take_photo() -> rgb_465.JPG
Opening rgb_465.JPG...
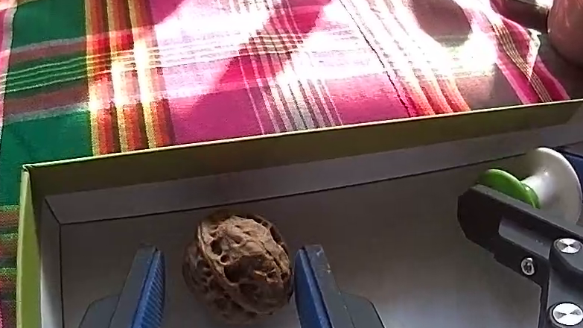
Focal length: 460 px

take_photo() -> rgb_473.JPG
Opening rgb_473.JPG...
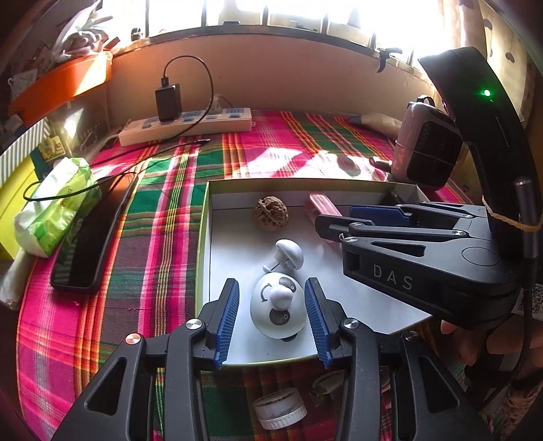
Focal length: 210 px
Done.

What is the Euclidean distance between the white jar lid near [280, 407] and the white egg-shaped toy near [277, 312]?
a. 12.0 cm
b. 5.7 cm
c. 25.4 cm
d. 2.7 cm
b.
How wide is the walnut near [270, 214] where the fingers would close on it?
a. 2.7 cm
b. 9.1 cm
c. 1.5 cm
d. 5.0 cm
a.
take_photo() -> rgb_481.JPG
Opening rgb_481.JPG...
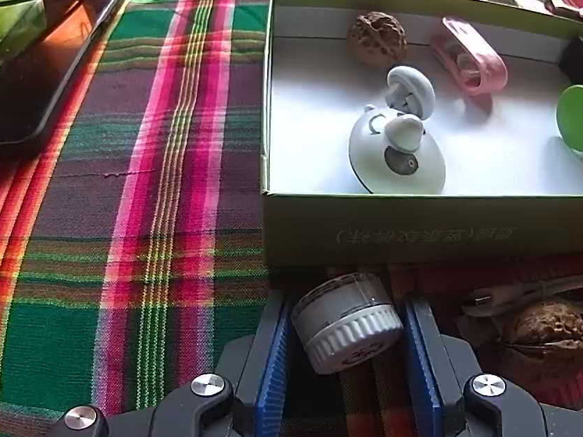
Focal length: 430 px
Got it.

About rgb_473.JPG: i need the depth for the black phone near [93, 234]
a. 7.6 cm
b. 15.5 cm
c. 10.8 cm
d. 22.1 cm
b.
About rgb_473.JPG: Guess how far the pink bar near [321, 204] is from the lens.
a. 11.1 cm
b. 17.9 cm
b.
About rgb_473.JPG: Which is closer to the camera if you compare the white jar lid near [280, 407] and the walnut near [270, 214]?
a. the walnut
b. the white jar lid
b.
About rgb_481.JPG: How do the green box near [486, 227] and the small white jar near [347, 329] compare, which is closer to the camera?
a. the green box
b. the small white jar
b.
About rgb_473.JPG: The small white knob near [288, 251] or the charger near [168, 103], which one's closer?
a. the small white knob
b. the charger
a.
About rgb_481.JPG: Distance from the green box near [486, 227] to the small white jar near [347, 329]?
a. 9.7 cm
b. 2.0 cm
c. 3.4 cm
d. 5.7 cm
d.
